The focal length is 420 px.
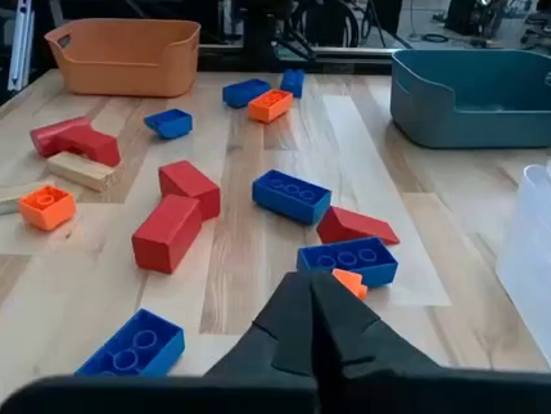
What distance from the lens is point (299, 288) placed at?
0.09m

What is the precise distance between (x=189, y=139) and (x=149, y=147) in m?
0.05

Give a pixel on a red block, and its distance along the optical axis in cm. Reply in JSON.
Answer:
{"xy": [168, 233], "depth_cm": 29.9}

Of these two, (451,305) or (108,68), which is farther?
(108,68)

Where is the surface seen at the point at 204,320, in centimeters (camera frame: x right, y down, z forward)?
(-4.7, 7.5, 27.2)

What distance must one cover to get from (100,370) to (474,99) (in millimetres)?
582

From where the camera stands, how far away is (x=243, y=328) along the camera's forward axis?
10.59 inches

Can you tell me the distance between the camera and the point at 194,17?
99.1 cm

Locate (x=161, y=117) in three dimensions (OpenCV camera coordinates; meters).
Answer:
(-0.135, -0.105, 0.488)

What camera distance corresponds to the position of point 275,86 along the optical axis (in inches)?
26.21

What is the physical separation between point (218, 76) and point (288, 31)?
0.464 ft

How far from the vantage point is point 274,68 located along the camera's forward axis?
0.72 metres

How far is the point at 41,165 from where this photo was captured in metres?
0.43

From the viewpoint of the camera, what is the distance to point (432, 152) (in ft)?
1.63

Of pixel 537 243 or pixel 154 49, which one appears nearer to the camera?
pixel 537 243

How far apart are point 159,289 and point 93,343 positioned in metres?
0.06

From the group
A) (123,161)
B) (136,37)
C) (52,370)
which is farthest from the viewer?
(136,37)

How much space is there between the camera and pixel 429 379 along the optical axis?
0.125 feet
